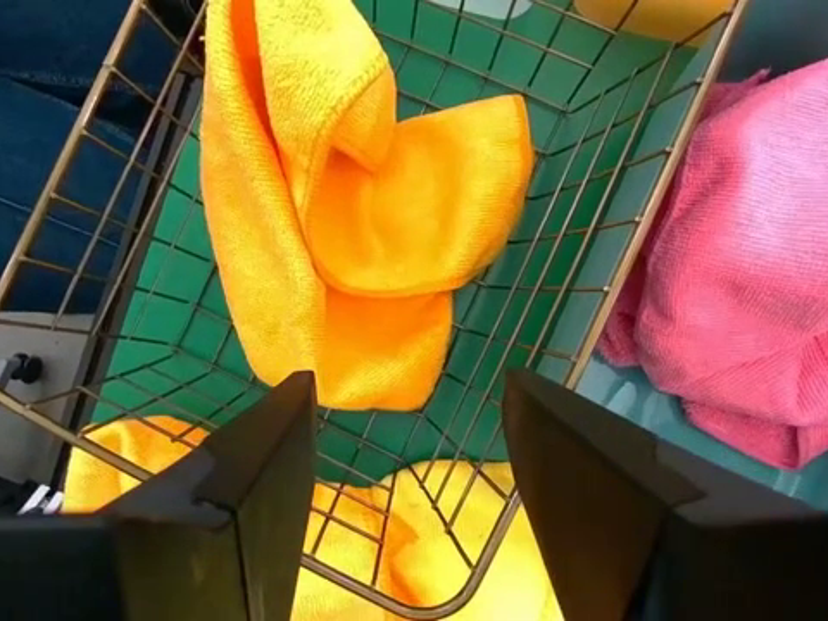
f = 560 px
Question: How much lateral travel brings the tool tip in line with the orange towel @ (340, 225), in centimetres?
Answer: left 1.7 centimetres

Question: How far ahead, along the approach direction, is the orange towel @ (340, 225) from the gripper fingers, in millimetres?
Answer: 195 millimetres

